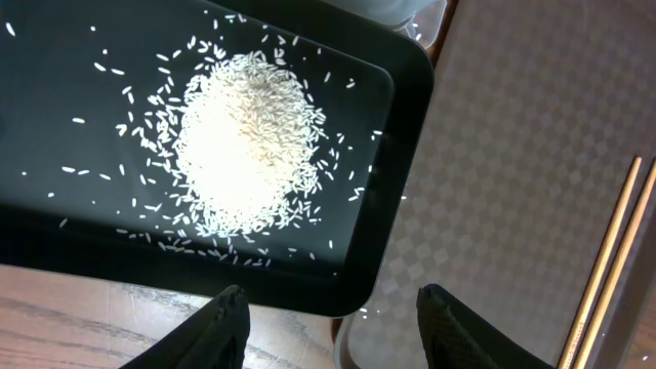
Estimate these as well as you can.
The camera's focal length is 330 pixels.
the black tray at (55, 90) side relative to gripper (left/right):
left
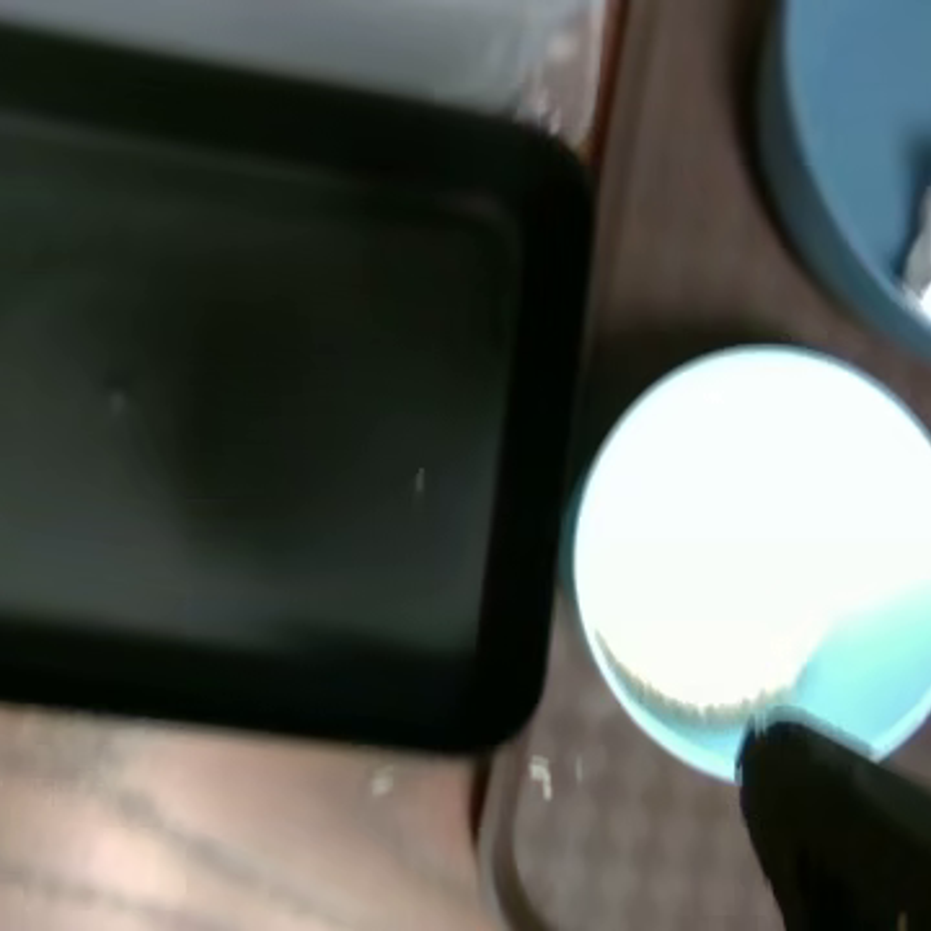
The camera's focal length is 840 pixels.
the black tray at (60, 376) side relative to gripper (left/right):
left
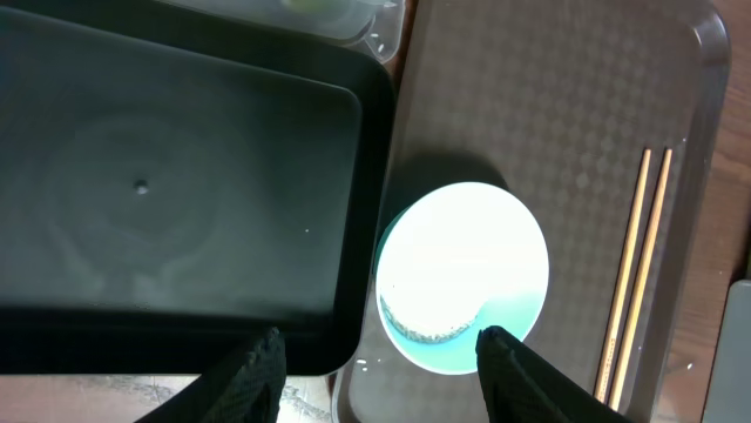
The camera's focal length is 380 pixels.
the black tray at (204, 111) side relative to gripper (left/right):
left
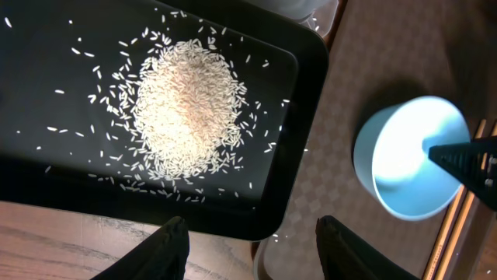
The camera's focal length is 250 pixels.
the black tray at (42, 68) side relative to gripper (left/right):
left
